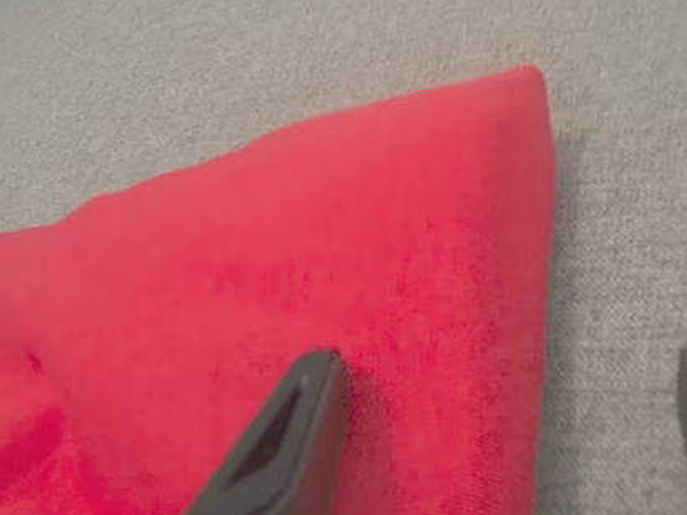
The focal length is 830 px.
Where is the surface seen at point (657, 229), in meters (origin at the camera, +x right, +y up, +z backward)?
(0.052, 0.005, -0.130)

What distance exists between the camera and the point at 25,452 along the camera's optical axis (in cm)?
15.3

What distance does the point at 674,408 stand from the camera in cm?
11.3

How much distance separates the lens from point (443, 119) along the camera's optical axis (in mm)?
138

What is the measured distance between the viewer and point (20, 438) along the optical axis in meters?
0.15

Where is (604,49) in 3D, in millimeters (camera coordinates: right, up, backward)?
(52, 42, -161)

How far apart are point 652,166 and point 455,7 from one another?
8.2 centimetres

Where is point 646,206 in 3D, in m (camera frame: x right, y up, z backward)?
(0.051, 0.009, -0.134)

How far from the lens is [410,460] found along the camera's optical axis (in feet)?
0.35

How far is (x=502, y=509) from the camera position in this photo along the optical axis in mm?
103

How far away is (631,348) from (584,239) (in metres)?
0.02

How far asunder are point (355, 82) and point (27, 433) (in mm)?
107

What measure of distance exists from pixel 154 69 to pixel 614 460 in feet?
0.71

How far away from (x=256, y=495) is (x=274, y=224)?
0.07 m

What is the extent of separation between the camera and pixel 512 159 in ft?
0.43

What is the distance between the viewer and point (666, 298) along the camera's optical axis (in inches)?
4.84

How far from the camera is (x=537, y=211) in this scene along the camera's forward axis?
0.425 ft
